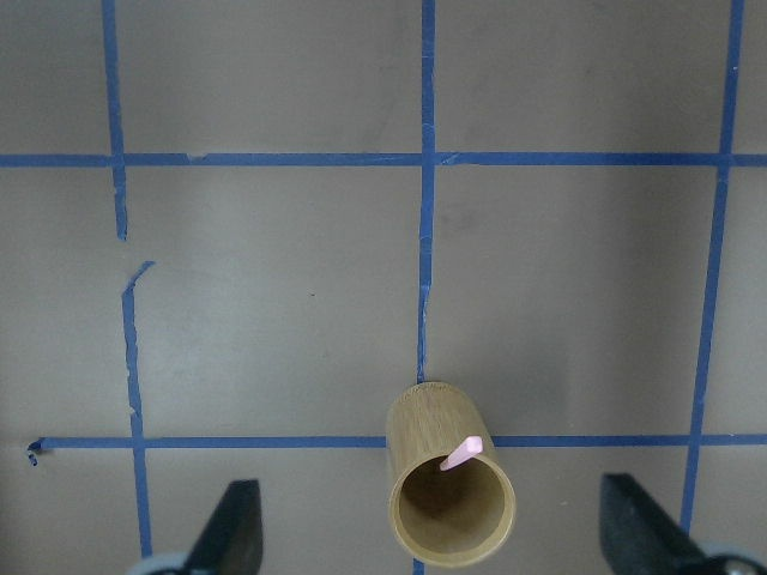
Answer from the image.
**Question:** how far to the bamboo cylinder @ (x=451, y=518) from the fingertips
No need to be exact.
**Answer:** 11 in

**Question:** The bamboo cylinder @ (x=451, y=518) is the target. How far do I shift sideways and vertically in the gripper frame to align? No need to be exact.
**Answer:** 1 in to the right, 5 in down

